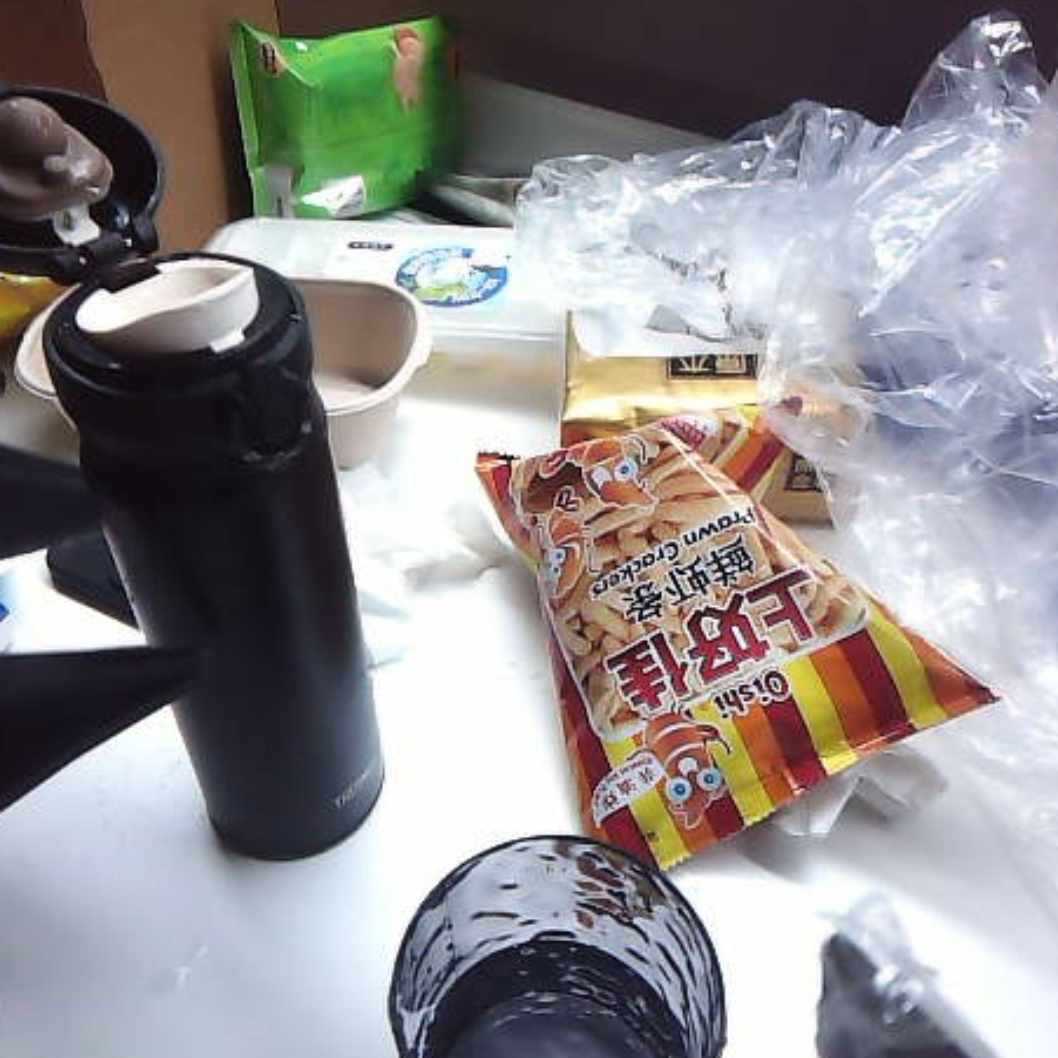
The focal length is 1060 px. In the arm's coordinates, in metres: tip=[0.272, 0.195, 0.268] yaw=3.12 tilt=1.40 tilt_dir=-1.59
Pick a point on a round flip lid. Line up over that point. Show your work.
Round flip lid: at (66, 247)
Going straight down, the gripper lands: below the picture
Gap right in the picture ≈ -0.107 m
Gap up in the picture ≈ 0.203 m
Picture right, in the arm's axes = (cos(yaw), sin(yaw)) = (cos(3.12), sin(3.12)) = (-1.000, 0.022)
Picture up, in the arm's axes = (-sin(yaw), cos(yaw)) = (-0.022, -1.000)
Move = gap right × picture right + gap up × picture up = -0.107 × (-1.000, 0.022) + 0.203 × (-0.022, -1.000) = (0.103, -0.205) m
New position = tip + move = (0.272, 0.195) + (0.103, -0.205) = (0.375, -0.010) m
Distance to move = √(0.103² + (-0.205)²) = 0.229 m
Lined up before the move (within 0.02 m)? 0.229 ≥ 0.02, so no
